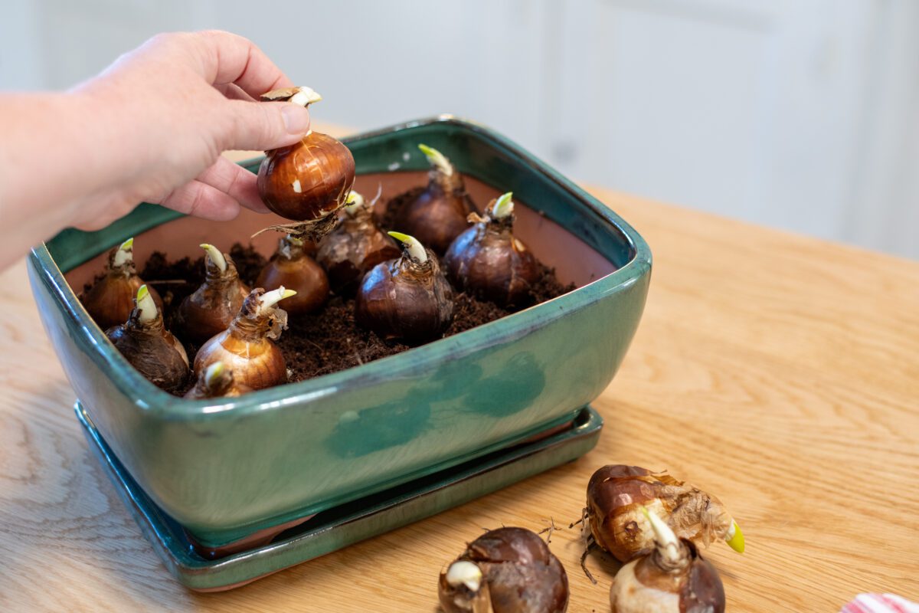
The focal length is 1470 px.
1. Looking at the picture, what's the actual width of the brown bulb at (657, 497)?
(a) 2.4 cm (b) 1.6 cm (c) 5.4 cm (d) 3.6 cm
d
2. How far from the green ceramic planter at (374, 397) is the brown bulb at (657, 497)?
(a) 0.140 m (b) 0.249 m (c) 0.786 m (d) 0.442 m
a
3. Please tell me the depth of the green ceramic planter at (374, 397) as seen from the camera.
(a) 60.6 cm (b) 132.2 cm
a
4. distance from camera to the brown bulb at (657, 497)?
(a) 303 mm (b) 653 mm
b
